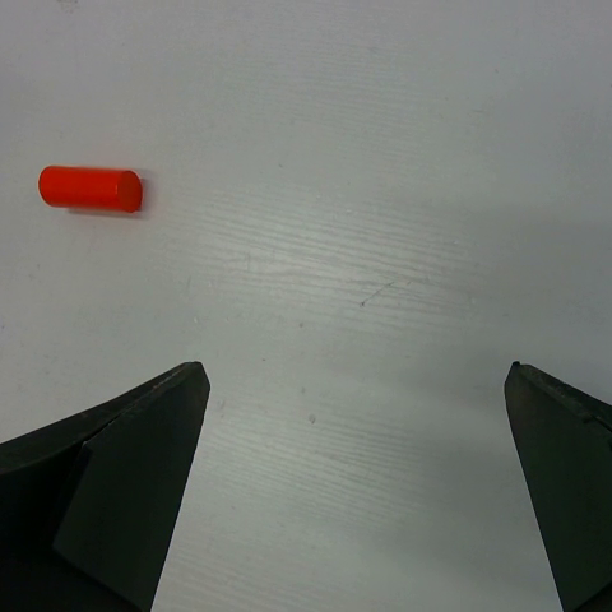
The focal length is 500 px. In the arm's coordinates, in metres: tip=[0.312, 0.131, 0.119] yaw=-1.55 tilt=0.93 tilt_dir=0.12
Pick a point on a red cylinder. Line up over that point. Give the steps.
Red cylinder: pixel (66, 188)
Where the gripper would land: (388, 358)
Error right in the image ≈ -0.174 m
Error up in the image ≈ 0.096 m
Image right, in the arm's axes = (cos(yaw), sin(yaw)) = (cos(-1.55), sin(-1.55)) = (0.021, -1.000)
Image up, in the arm's axes = (-sin(yaw), cos(yaw)) = (1.000, 0.021)
Move = error right * image right + error up * image up = -0.174 * (0.021, -1.000) + 0.096 * (1.000, 0.021) = (0.092, 0.176) m
Goal = tip + move = (0.312, 0.131) + (0.092, 0.176) = (0.404, 0.307) m
Distance to move = sqrt(0.092^2 + 0.176^2) = 0.199 m
Lined up to begin with (within 0.02 m)? 0.199 >= 0.02, so no
